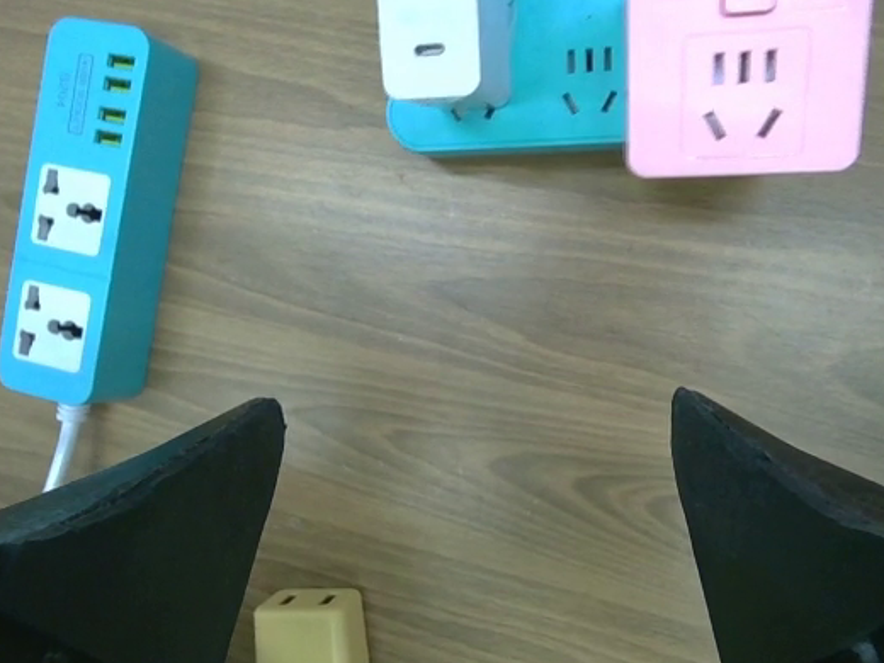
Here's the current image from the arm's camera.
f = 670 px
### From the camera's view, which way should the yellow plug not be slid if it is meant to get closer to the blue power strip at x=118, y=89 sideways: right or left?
right

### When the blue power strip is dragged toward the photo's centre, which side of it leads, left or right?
right

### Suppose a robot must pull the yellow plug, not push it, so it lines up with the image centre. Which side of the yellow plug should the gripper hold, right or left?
right

